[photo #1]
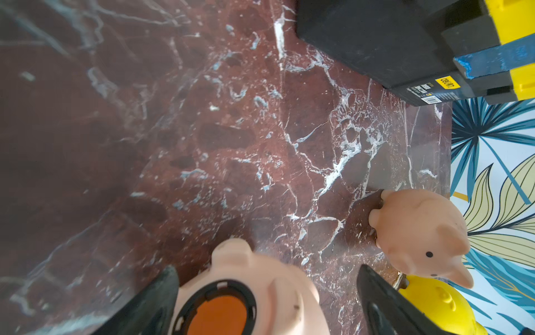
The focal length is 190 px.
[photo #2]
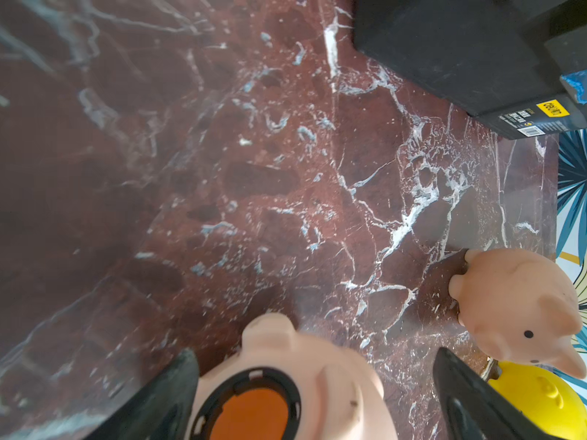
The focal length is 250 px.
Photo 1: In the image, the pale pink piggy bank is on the right.
